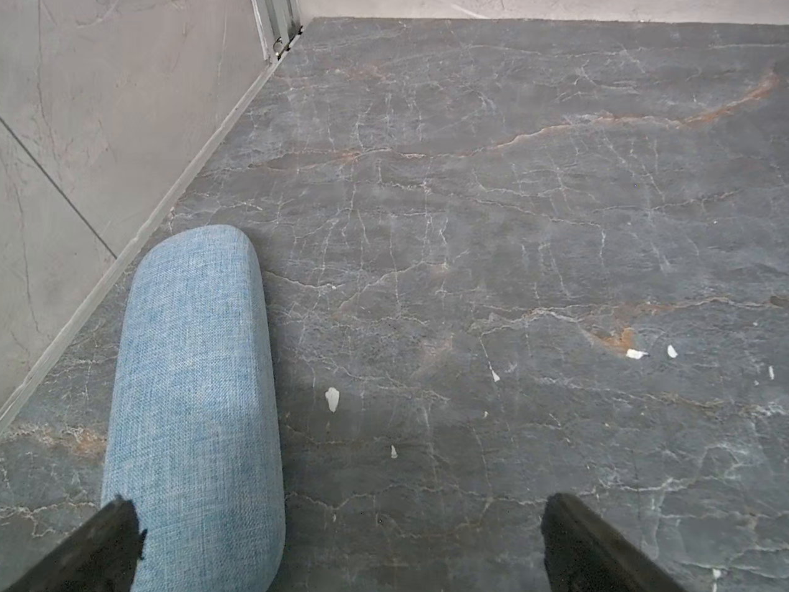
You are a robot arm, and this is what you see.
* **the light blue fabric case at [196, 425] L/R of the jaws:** left
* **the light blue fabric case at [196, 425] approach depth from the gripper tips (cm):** 5
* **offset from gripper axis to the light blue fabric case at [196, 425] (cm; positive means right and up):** [-5, -2]
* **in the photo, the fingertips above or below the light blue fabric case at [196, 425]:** below
